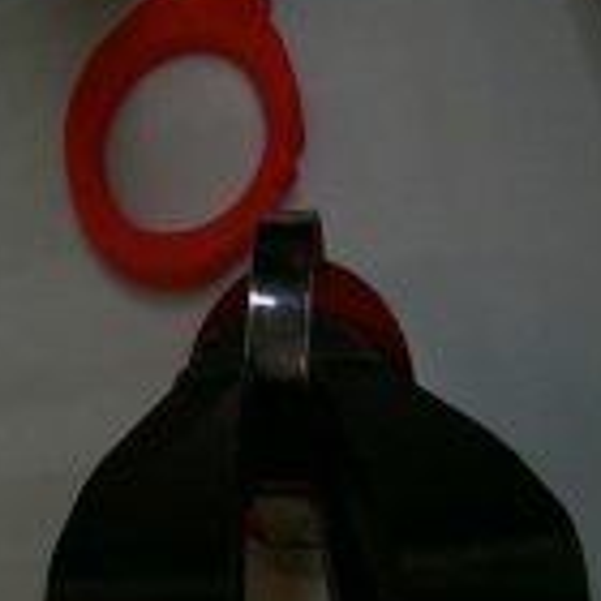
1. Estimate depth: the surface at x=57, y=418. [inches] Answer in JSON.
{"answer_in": 8}
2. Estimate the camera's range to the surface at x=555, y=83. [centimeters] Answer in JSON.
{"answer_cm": 21}
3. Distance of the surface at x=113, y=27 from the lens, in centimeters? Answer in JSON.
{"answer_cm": 23}
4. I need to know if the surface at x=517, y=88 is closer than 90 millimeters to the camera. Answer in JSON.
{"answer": false}
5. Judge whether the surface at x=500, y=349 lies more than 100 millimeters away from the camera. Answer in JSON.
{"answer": true}
